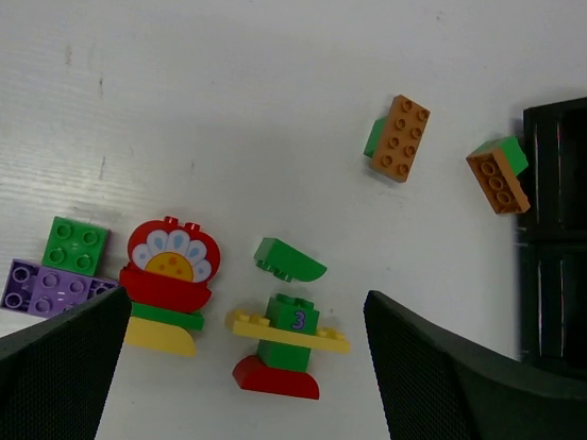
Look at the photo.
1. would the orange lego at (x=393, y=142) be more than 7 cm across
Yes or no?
no
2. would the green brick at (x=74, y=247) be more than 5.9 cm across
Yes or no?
no
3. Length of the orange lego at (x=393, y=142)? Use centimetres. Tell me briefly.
My estimate is 6.3 cm.
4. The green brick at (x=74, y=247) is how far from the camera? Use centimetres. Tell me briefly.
The depth is 26.1 cm.
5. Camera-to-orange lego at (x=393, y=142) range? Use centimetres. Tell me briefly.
The depth is 33.2 cm.
